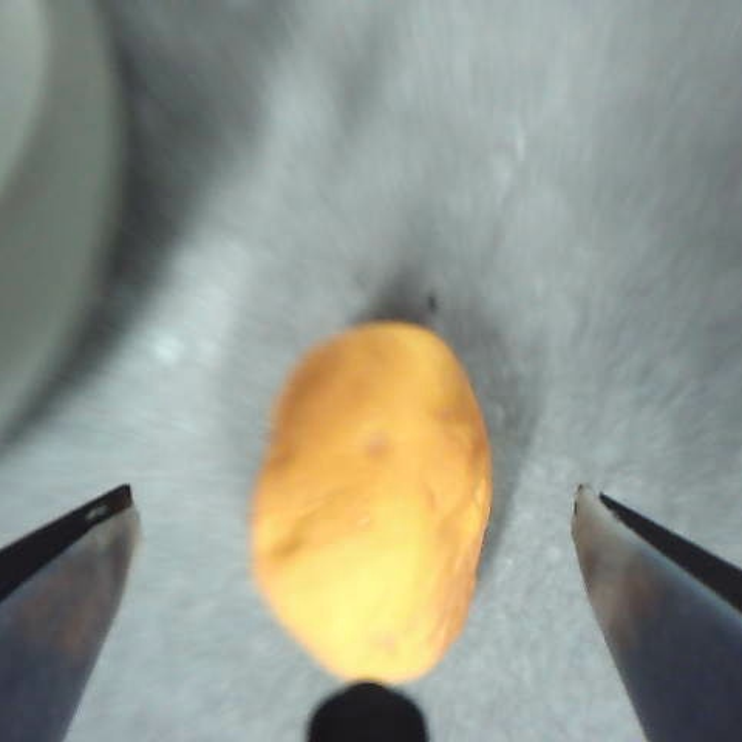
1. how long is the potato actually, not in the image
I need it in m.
0.092 m end to end.
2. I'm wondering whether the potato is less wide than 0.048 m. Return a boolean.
False
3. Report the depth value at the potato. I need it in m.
Estimated at 0.168 m.
